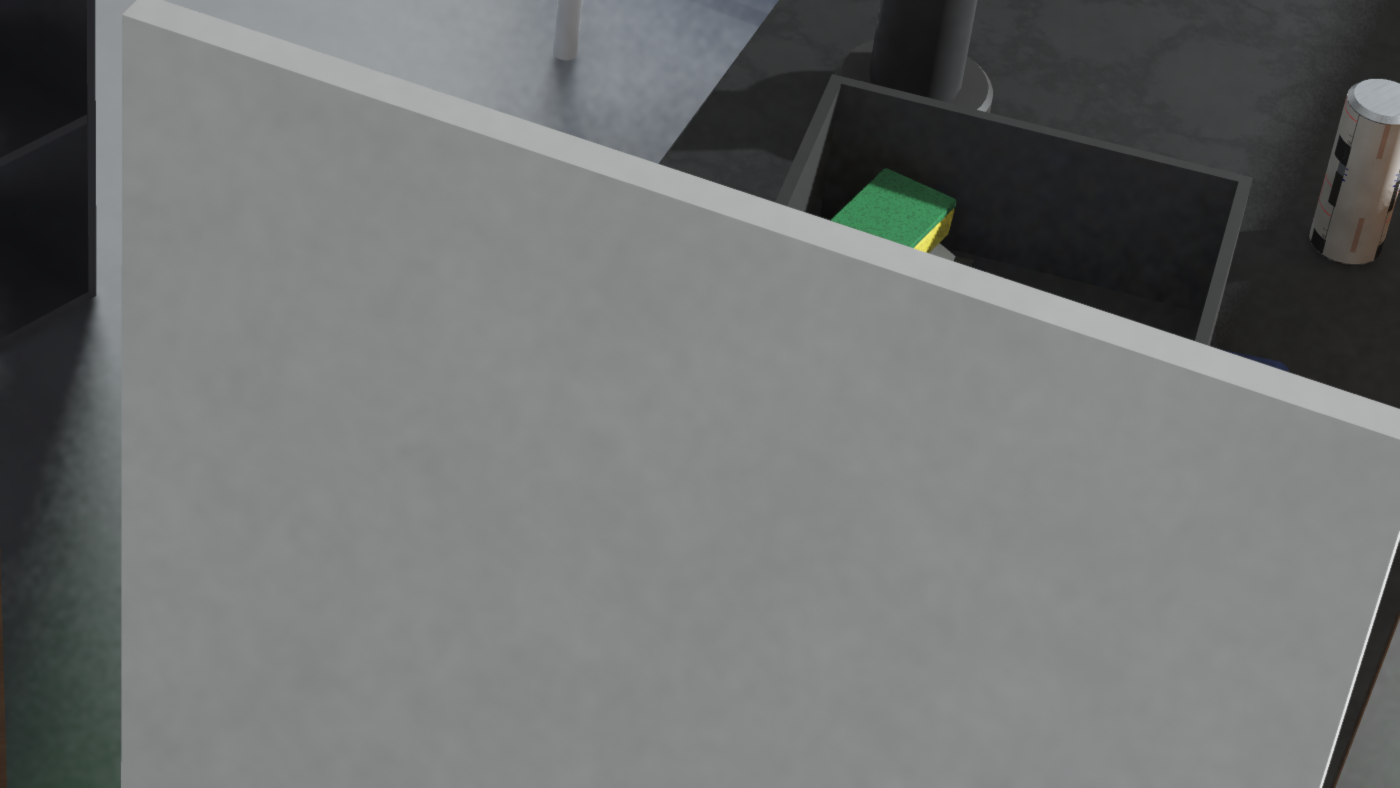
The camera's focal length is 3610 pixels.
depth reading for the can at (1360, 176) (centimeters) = 256
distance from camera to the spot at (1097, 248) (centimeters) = 254
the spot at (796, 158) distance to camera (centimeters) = 244
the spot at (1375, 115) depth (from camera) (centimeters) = 253
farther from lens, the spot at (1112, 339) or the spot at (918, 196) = spot at (918, 196)
